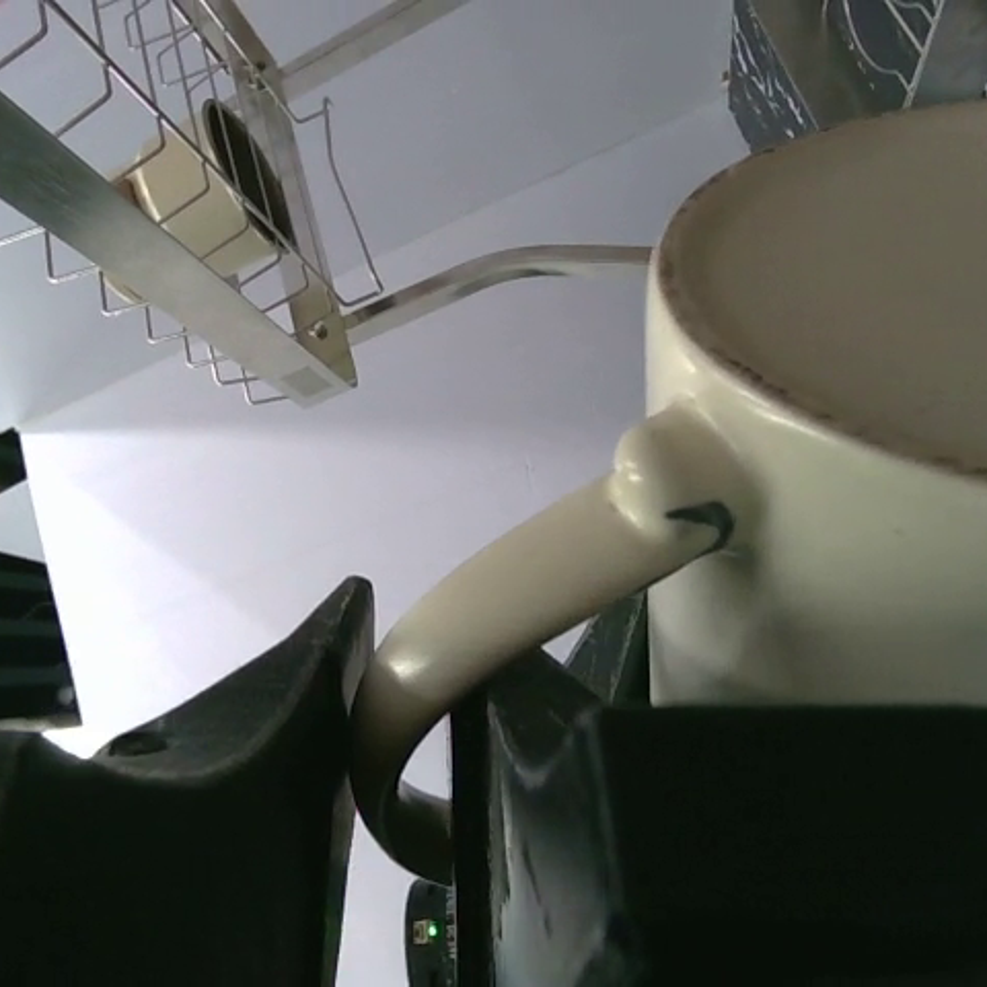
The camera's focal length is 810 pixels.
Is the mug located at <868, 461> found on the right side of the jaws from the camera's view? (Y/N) Y
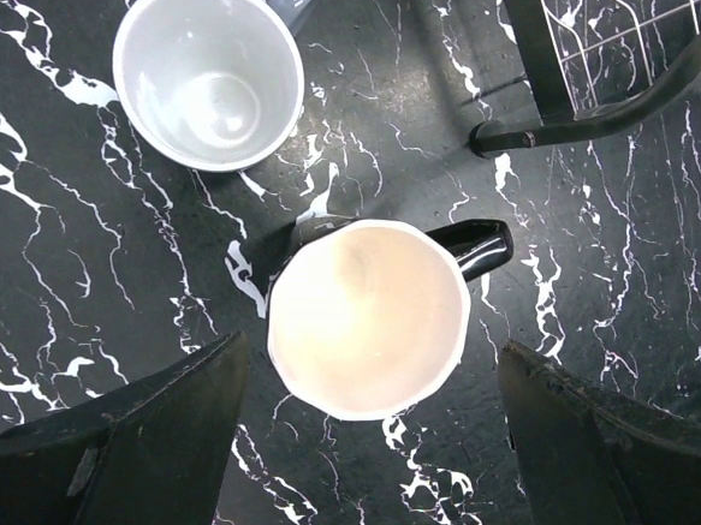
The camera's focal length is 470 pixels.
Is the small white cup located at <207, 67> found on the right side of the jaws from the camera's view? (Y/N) N
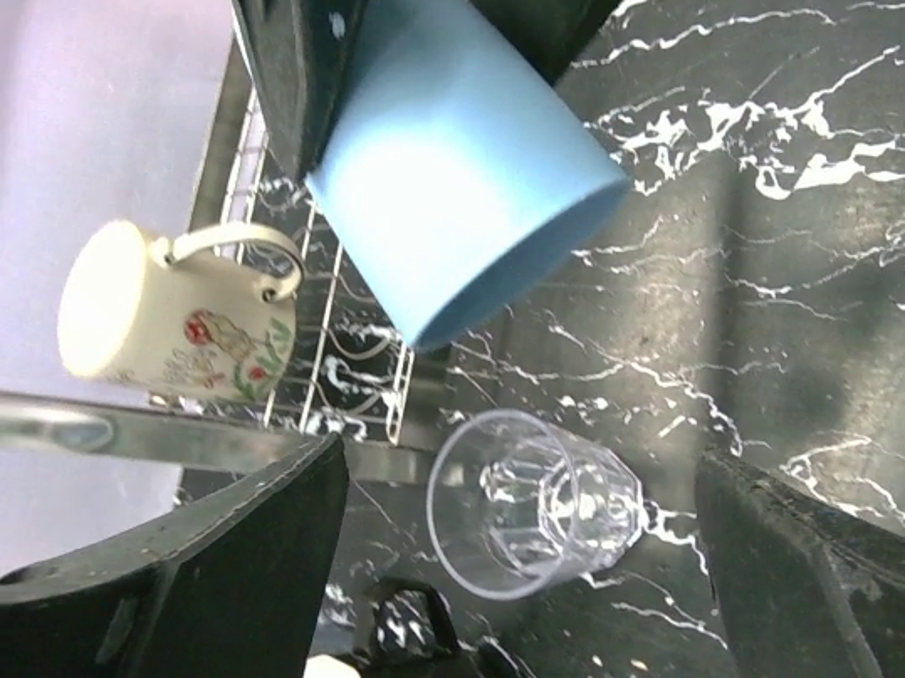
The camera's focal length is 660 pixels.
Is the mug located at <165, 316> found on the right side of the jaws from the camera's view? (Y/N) N
